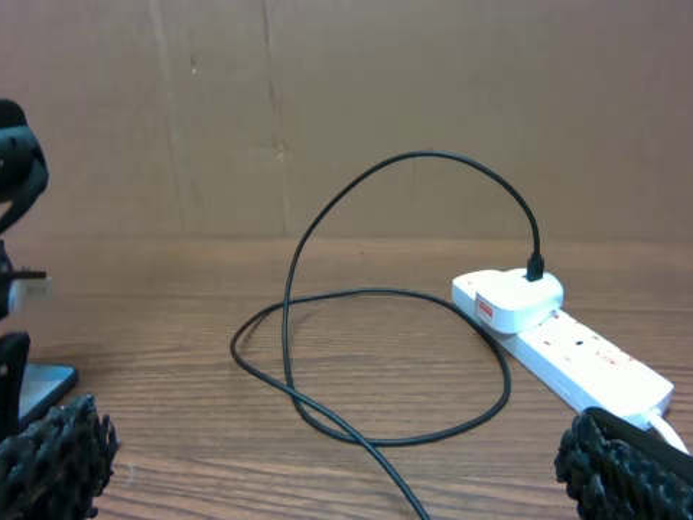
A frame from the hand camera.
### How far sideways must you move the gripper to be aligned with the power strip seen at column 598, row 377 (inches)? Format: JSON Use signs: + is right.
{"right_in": 7.0}

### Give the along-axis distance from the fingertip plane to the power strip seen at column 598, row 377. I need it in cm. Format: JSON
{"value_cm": 19.6}

